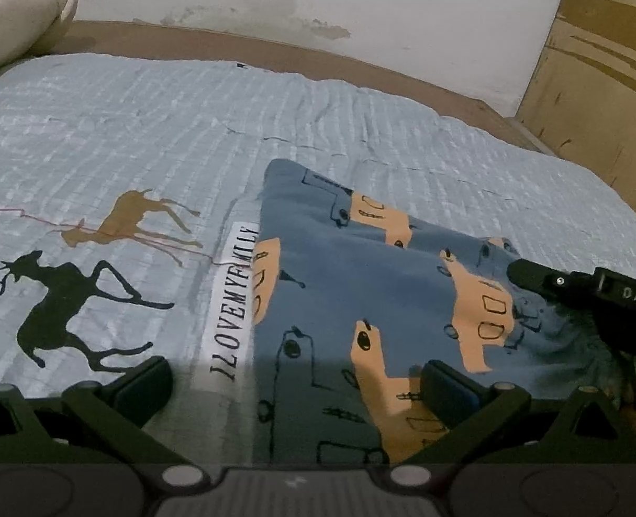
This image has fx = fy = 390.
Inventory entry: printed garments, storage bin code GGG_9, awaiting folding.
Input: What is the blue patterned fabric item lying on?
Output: The blue patterned fabric item is lying on a pale, textured bed cover.
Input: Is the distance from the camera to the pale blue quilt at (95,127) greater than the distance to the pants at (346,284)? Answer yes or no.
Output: Yes.
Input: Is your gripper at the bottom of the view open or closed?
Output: It is open.
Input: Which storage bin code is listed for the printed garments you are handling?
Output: GGG_9
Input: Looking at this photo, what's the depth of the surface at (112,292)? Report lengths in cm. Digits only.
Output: 16.3
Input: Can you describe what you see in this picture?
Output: A folded blue fabric item with orange animal-like prints lies on a pale bed cover decorated with animal figures, with dark gripper parts at the bottom and right edges.
